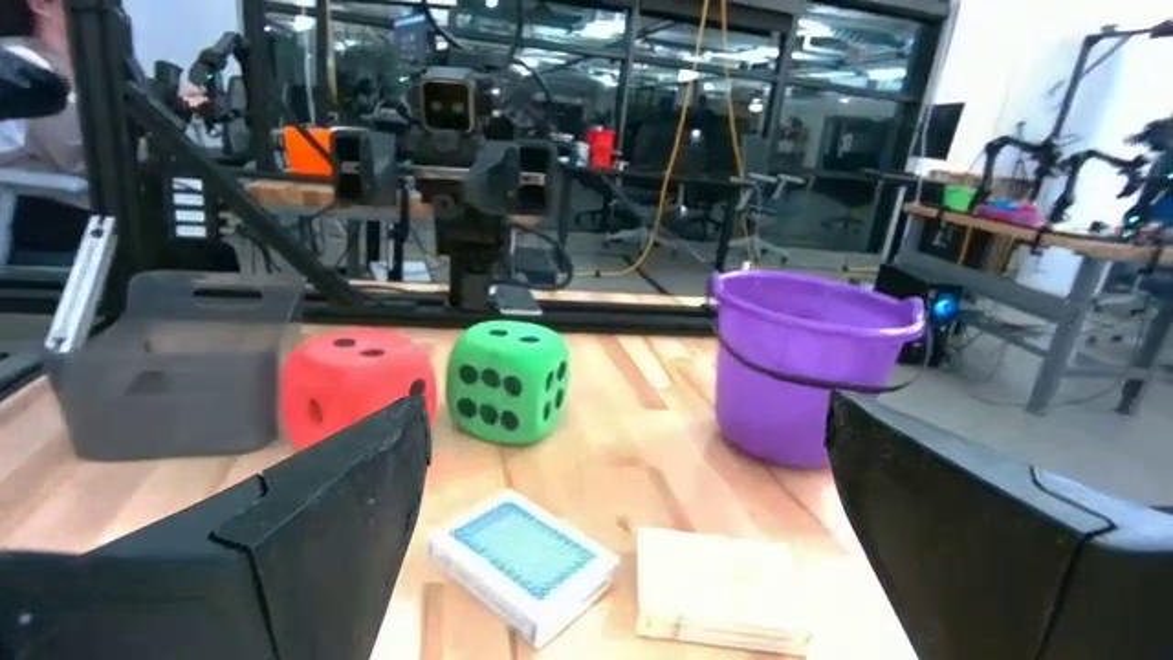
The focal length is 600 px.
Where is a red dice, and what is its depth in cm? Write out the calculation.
Location: (356, 367)
Edge pixels: (279, 399), (428, 361)
Span in pixels = sqrt((428 - 279)^2 + (399 - 361)^2) = 154 px
Physical span ≈ 10.3 cm
Depth = focal length * physical span / span in pixels = 600 * 10.3 / 154 = 40.1 cm
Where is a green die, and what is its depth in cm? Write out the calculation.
Location: (510, 356)
Edge pixels: (502, 442), (512, 321)
Span in pixels = sqrt((512 - 502)^2 + (442 - 321)^2) = 121 px
Physical span ≈ 9.8 cm
Depth = focal length * physical span / span in pixels = 600 * 9.8 / 121 = 48.6 cm
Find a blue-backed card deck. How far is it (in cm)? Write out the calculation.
Location: (532, 567)
Edge pixels: (467, 512), (586, 610)
Span in pixels = sqrt((586 - 467)^2 + (610 - 512)^2) = 154 px
Physical span ≈ 9.1 cm
Depth = focal length * physical span / span in pixels = 600 * 9.1 / 154 = 35.5 cm
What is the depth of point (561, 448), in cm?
48.1
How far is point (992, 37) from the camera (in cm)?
386.9
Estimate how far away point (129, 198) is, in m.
0.59
